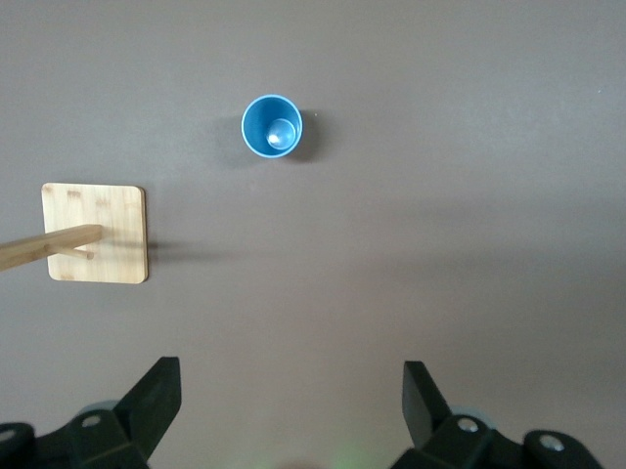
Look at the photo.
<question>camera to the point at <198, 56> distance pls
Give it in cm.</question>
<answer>Close to 57.0 cm.</answer>
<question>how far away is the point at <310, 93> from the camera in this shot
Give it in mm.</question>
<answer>It's roughly 578 mm from the lens.</answer>
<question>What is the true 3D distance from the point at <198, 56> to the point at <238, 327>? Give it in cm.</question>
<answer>Best guess: 43.8 cm.</answer>
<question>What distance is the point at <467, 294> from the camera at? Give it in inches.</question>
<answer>The depth is 24.9 in.</answer>
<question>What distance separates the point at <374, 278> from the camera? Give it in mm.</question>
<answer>629 mm or so.</answer>
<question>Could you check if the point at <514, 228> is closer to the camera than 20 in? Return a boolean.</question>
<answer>False</answer>
